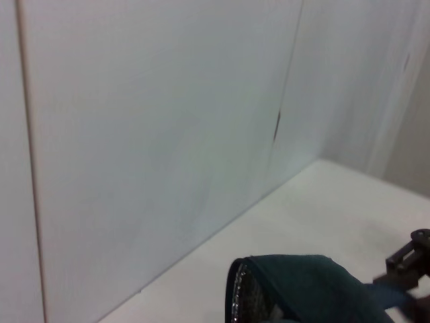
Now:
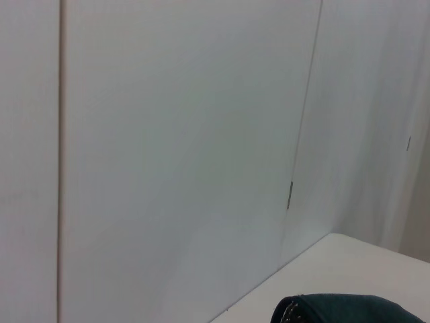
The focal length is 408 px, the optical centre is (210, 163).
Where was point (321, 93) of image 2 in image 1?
[316, 18]
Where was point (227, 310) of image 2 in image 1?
[209, 237]
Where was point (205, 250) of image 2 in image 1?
[188, 187]
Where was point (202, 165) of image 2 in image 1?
[183, 106]
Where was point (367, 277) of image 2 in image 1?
[347, 204]
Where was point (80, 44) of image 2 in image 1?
out of view
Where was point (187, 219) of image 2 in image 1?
[168, 160]
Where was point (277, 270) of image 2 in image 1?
[261, 197]
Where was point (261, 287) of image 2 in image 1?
[244, 215]
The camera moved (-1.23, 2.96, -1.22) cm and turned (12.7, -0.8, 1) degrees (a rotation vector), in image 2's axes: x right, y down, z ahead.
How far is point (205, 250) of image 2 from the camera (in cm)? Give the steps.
Same point in image 1: (188, 187)
Lens distortion: small
Without the rotation = (188, 187) rotated by (-12.7, 0.8, -1) degrees = (194, 281)
Disparity in y = 281 - 250 = 31 px
Pixels from centre = 281 - 163 = 118 px
Depth = (focal length * move down - pixels from centre * move ahead) / disparity = (408 * 2.96 - 118 * (-1.22)) / 31 = (1207.68 - (-143.96)) / 31 = 1351.64 / 31 = 43.6 cm
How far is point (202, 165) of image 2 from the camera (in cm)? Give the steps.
Same point in image 1: (183, 106)
Lens distortion: small
Without the rotation = (183, 106) rotated by (-12.7, 0.8, -1) degrees = (189, 197)
Disparity in y = 197 - 165 = 32 px
Pixels from centre = 197 - 163 = 34 px
Depth = (focal length * move down - pixels from centre * move ahead) / disparity = (408 * 2.96 - 34 * (-1.22)) / 32 = (1207.68 - (-41.48)) / 32 = 1249.16 / 32 = 39.0 cm
